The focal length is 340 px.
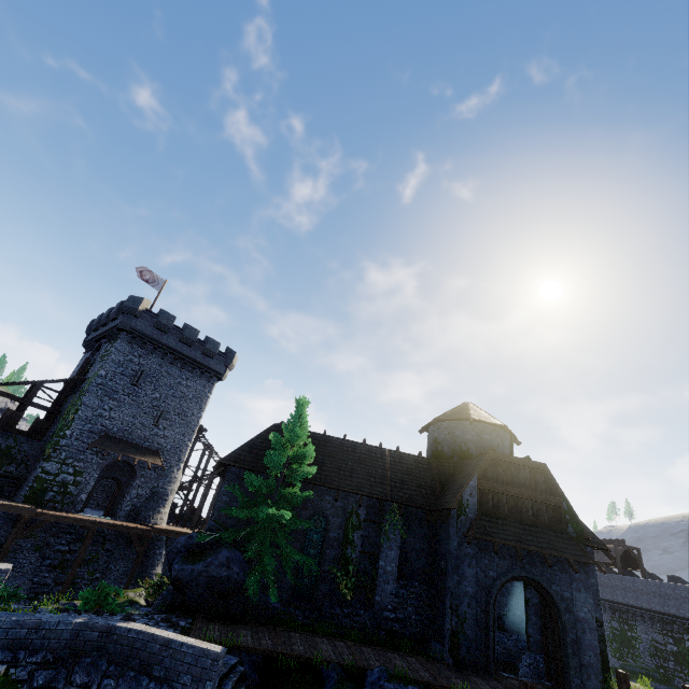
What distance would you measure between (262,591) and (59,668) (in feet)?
24.2

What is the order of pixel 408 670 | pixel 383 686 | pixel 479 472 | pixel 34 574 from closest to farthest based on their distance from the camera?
pixel 383 686
pixel 408 670
pixel 479 472
pixel 34 574

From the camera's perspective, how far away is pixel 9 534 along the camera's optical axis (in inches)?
866

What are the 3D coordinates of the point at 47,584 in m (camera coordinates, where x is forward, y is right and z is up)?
(22.72, -19.56, -15.80)

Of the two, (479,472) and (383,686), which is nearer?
(383,686)

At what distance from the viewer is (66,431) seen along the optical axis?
1011 inches

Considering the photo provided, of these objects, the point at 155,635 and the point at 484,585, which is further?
the point at 484,585

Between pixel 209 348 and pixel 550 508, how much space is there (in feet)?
100

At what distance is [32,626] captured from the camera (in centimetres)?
806

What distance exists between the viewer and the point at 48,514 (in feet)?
72.1

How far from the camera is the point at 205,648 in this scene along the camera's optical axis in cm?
865

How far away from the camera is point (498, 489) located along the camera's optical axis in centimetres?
1733

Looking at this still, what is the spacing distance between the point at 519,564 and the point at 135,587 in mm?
27601

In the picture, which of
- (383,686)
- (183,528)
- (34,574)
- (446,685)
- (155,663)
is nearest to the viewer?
(155,663)

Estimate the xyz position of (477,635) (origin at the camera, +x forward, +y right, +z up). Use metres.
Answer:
(14.45, 5.58, -12.22)

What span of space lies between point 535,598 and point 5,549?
29980mm

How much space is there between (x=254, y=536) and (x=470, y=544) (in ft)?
31.8

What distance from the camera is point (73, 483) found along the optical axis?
2542cm

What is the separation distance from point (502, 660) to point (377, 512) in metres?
12.2

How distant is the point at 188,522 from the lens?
38000mm

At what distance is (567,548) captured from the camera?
15984mm

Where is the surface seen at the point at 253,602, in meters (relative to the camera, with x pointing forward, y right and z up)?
(13.26, -3.50, -9.92)

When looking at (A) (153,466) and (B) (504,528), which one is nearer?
(B) (504,528)
